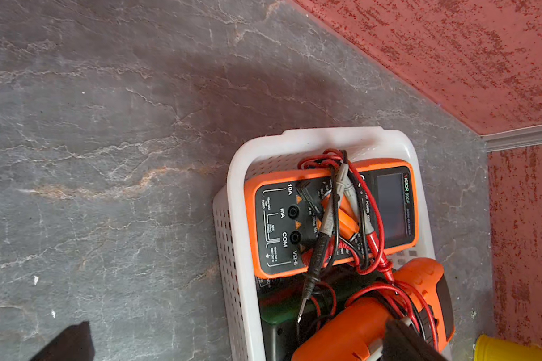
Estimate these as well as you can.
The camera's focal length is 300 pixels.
In order to align with the orange multimeter @ (x=284, y=195), should the arm translate left or right?
Answer: right
With 10 centimeters more along my pointing direction, would I still be short of the white basket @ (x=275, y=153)?
Answer: yes
Along the direction of approach, how far does the orange multimeter @ (x=284, y=195) lie ahead of the tips?
Answer: 13.7 centimeters
